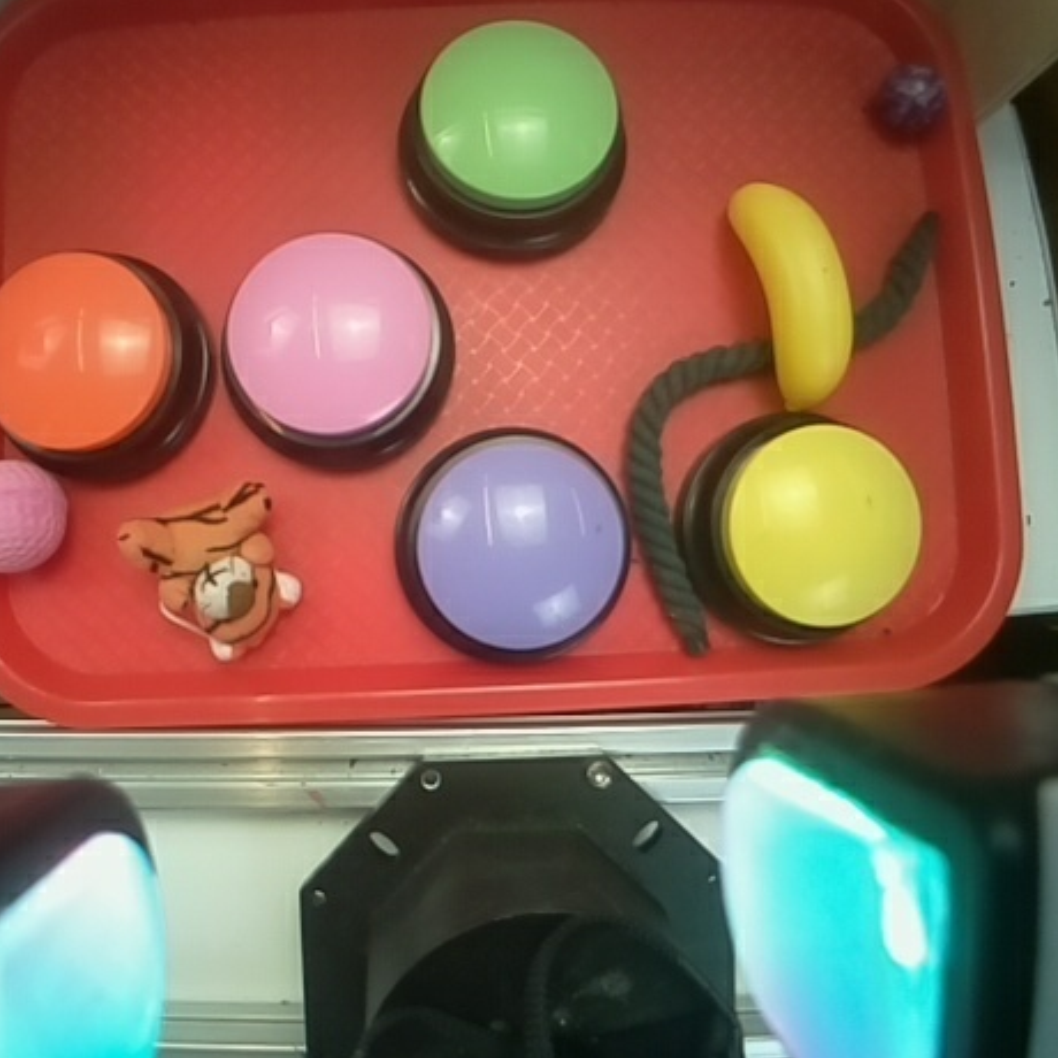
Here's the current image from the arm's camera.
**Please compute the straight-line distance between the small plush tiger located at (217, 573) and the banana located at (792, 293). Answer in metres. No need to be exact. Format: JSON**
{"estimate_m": 0.22}

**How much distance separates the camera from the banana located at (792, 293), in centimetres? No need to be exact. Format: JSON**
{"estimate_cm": 26}

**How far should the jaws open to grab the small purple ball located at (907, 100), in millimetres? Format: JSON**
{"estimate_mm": 27}

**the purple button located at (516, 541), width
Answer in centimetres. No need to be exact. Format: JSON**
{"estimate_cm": 8}

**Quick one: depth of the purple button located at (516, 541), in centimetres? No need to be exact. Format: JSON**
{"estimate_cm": 26}

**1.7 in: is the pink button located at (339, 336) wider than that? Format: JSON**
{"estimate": true}

